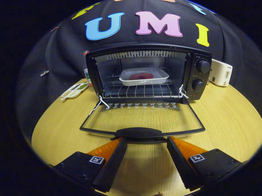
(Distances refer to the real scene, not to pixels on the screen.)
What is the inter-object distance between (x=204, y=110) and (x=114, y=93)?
0.938 feet

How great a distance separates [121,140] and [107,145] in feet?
0.096

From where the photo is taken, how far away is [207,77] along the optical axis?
17.0 cm

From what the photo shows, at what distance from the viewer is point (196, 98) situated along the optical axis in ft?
0.724

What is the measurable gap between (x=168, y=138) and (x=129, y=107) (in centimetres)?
16.2

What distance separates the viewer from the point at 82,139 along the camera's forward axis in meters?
0.183

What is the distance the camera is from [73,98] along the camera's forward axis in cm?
37.4

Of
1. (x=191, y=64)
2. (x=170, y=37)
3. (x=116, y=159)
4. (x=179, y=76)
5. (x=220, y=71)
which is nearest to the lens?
(x=116, y=159)

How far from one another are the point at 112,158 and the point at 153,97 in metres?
0.198

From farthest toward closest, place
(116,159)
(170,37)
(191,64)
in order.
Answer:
(170,37) > (191,64) > (116,159)

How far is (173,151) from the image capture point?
0.091 metres

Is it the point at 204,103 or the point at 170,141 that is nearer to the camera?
the point at 170,141

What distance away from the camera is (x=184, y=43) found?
45.6 cm

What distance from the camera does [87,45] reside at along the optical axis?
496mm

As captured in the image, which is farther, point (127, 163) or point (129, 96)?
point (129, 96)

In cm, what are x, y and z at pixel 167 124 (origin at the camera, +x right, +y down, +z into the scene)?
(8.7, 7.3, 19.3)

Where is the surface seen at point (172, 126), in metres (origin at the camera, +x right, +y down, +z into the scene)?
(0.095, 0.077, 0.186)

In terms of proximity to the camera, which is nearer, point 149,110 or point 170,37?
point 149,110

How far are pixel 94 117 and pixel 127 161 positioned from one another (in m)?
0.166

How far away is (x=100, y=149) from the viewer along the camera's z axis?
0.328 ft

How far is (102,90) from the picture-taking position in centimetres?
25.5

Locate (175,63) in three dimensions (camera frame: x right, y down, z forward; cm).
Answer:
(13.9, -13.3, 24.7)

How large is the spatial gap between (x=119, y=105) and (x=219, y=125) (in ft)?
1.015
